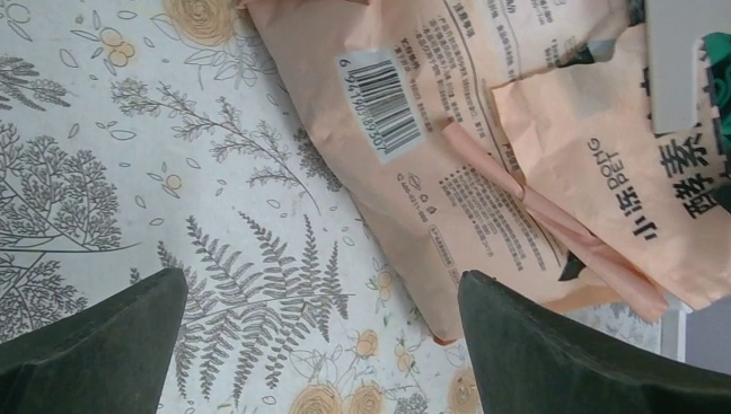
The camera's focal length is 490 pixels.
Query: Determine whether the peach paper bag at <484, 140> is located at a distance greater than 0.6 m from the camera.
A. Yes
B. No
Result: B
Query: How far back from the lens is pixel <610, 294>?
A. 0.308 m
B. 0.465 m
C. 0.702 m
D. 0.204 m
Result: A
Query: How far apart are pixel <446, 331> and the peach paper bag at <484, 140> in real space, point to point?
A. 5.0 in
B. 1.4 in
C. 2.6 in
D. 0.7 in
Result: A
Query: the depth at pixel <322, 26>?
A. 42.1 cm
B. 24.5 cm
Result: B
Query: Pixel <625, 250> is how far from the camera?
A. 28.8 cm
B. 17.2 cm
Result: A
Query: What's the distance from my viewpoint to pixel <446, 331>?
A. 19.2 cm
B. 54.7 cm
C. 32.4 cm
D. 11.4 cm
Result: C
